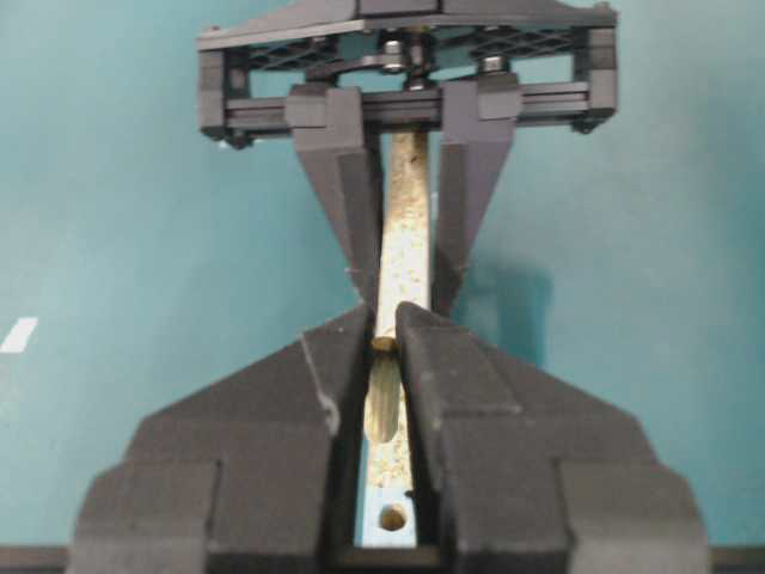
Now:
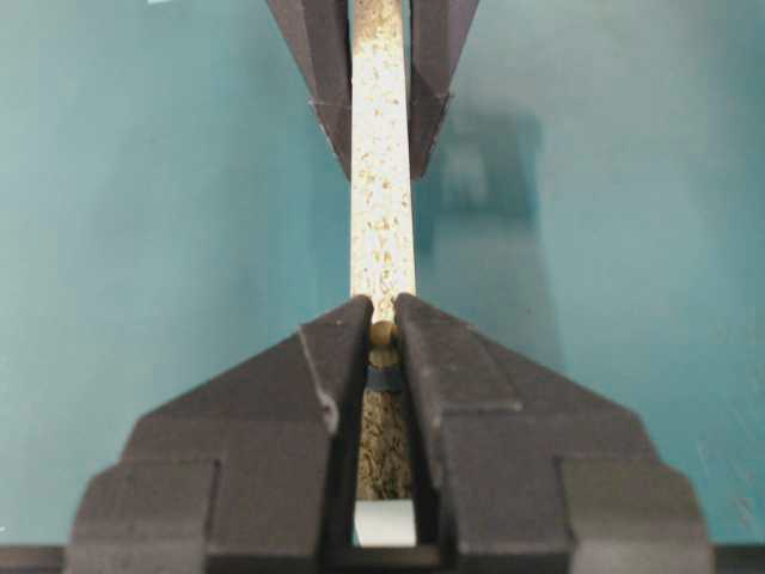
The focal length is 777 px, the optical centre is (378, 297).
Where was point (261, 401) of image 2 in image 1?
on the gripper
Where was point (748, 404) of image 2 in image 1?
out of view
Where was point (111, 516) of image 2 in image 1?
on the gripper
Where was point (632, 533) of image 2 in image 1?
on the gripper
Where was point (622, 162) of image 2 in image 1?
hidden
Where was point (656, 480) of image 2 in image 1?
on the gripper
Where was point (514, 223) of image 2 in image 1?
hidden
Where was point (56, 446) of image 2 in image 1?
out of view
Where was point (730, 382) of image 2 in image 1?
out of view
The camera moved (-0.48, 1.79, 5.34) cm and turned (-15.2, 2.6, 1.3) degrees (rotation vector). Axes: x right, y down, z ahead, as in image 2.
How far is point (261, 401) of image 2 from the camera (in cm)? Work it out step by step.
In image 1: it moves with the camera, so can't triangulate
Depth by eye ≈ 10.3 cm
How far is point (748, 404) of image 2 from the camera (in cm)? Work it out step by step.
In image 1: out of view, so can't triangulate
Depth by eye ≈ 18.9 cm
